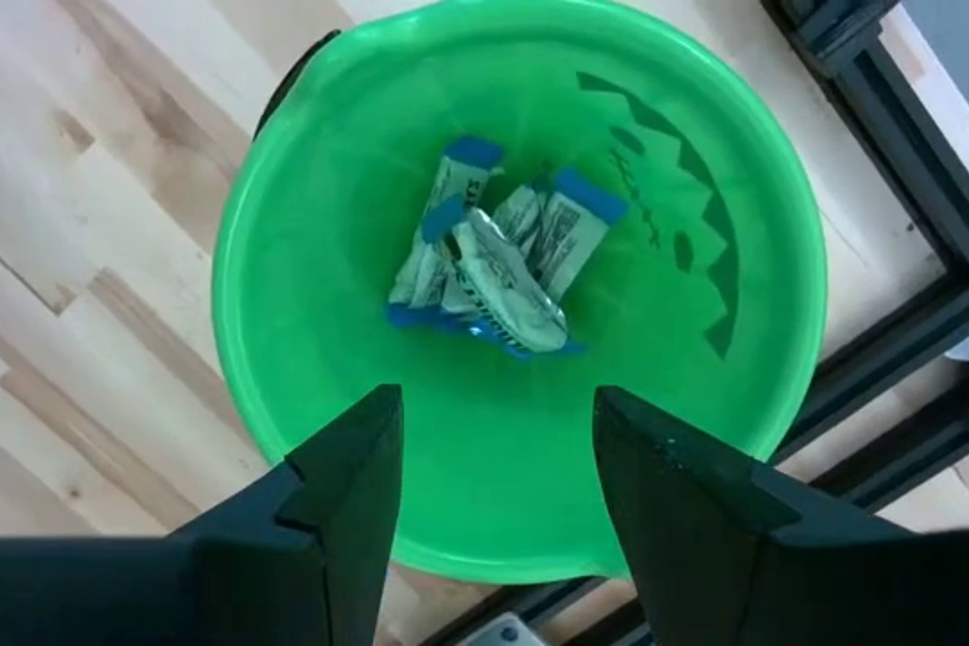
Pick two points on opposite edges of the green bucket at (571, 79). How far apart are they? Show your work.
Physical span ≈ 16.4 cm
Edge pixels: (214, 291), (824, 291)
Span in the image = 824 - 214 = 610 px
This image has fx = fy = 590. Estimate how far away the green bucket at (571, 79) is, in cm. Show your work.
Depth = focal length × physical span / span in the image = 590 × 16.4 / 610 = 15.9 cm
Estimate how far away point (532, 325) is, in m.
0.251
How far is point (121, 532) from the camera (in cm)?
34.3
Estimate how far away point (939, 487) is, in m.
0.306
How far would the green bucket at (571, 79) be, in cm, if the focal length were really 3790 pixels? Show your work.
Depth = focal length × physical span / span in the image = 3790 × 16.4 / 610 = 101.9 cm
